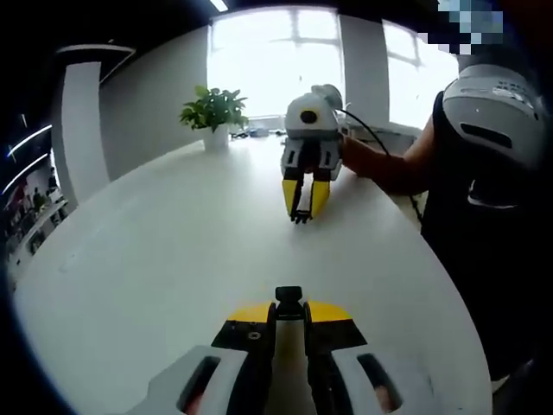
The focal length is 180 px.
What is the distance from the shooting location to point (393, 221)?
0.23m

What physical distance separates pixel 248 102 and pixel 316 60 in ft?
3.47

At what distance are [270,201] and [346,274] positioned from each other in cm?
17.5

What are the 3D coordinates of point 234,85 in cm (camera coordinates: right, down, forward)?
(-65.1, -170.5, 184.9)

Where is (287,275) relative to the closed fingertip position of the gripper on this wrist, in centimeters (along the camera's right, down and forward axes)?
(0.5, 0.4, 4.0)

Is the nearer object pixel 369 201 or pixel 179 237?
pixel 179 237

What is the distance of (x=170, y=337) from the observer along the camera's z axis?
102 mm

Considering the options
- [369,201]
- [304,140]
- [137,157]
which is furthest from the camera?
[137,157]

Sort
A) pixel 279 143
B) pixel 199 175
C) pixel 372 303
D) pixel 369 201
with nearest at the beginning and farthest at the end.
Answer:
pixel 372 303
pixel 369 201
pixel 199 175
pixel 279 143

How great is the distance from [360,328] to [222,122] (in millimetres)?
949

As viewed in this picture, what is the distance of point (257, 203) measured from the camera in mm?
290

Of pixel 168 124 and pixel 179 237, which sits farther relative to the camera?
pixel 168 124

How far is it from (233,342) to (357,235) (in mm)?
185

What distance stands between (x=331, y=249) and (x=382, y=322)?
9.7 centimetres

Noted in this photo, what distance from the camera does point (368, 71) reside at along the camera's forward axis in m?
1.59

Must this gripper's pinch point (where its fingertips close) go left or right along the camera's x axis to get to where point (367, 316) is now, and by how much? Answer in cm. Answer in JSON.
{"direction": "right", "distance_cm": 6.8}

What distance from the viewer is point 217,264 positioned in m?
0.18

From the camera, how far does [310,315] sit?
0.294ft

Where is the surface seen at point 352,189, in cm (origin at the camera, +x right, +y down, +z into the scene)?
(12.6, -5.1, 32.4)

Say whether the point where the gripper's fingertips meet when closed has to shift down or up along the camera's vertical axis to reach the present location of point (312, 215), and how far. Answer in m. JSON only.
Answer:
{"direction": "up", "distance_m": 0.052}

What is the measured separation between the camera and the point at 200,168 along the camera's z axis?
527 millimetres

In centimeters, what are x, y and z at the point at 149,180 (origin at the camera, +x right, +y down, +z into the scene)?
(-46.9, -12.8, 50.0)

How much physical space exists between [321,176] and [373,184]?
187 mm

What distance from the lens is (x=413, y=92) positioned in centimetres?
162.0

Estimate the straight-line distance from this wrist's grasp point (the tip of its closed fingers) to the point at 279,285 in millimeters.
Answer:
32

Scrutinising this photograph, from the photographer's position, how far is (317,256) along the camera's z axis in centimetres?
18.4

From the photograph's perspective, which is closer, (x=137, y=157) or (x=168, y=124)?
(x=168, y=124)
